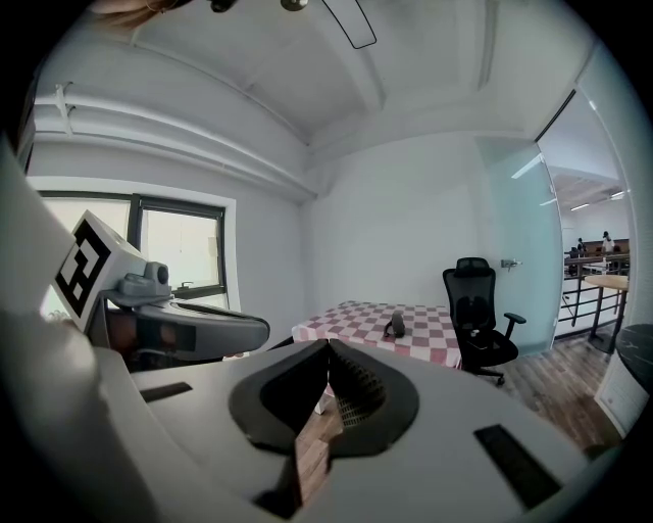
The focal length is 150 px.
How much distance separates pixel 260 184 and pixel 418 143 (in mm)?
1849

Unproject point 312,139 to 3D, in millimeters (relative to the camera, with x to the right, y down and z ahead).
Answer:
(-260, -2066, 2185)

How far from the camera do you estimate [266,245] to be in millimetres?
1693

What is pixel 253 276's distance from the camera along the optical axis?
1.520m

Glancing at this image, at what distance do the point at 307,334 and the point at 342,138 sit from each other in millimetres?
2490

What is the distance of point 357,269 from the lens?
5.953 feet

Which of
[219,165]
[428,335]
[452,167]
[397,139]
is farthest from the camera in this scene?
[397,139]

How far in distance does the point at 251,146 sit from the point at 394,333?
178.2cm

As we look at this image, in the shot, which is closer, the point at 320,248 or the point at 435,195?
the point at 435,195

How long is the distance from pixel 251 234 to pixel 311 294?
1.155 m

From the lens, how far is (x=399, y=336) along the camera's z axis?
2.004 feet

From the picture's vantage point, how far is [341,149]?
1.898 m

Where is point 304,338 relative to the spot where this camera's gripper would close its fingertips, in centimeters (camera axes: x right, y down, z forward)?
(-12.9, 38.7, 72.4)

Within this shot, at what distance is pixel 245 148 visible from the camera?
1.025 metres

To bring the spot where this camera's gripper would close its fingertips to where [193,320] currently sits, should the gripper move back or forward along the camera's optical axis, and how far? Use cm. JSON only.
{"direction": "back", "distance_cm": 2.5}

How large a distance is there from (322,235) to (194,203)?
1.527 meters

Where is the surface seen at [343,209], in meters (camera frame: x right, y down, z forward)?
(0.191, -0.659, 1.876)

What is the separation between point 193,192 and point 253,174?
1.895ft

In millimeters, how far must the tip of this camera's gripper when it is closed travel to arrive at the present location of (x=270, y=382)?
58

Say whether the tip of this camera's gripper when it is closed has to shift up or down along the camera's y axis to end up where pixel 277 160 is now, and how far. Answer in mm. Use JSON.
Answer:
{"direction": "up", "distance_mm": 1077}

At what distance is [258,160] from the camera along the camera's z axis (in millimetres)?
1184

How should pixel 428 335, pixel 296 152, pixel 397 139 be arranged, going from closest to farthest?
pixel 428 335 < pixel 397 139 < pixel 296 152

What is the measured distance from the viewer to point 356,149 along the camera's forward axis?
1.771 m

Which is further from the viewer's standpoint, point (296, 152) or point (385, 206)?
point (296, 152)

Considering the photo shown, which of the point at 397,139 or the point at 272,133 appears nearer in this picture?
the point at 397,139

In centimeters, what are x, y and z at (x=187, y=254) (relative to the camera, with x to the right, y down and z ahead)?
(-137.2, -7.2, 119.1)

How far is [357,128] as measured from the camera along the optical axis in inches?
69.84
